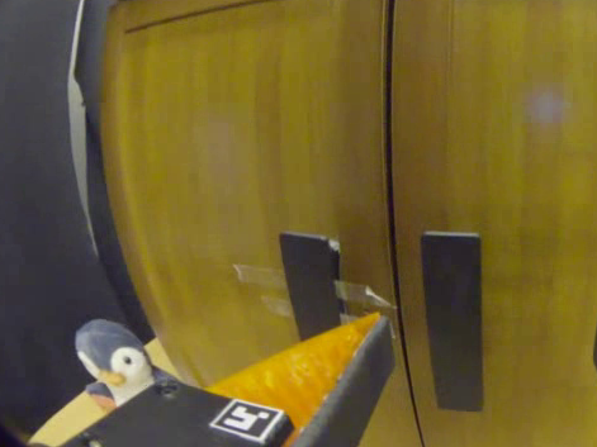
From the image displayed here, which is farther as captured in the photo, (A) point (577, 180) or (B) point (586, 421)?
(B) point (586, 421)

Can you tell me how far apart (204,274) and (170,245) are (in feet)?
0.138

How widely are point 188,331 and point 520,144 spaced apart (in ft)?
1.148

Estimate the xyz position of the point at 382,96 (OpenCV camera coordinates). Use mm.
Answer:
(43, -79, 210)

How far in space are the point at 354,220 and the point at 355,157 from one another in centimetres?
4.4

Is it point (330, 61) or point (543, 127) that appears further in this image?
point (330, 61)

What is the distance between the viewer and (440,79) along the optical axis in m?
0.189

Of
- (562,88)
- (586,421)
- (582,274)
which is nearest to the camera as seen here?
(562,88)

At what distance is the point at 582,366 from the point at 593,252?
10.2 centimetres

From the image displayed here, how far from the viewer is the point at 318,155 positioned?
0.243 meters

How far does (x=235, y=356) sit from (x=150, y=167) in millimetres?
194

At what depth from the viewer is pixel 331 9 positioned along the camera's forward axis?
0.210m

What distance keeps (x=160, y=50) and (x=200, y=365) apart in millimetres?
327

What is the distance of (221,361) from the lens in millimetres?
380

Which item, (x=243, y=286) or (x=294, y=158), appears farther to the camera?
(x=243, y=286)

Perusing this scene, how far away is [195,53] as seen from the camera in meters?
0.268

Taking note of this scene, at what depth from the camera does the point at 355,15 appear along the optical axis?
0.204m

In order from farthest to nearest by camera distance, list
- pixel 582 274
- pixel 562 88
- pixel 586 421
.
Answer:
pixel 586 421 > pixel 582 274 > pixel 562 88

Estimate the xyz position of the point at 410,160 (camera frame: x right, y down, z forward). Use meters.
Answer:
(0.061, -0.040, 0.214)

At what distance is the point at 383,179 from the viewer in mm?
228

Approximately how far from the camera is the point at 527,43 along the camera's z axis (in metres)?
0.158

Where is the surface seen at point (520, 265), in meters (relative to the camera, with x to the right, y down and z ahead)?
(0.122, 0.030, 0.203)

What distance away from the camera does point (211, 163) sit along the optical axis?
28.9cm
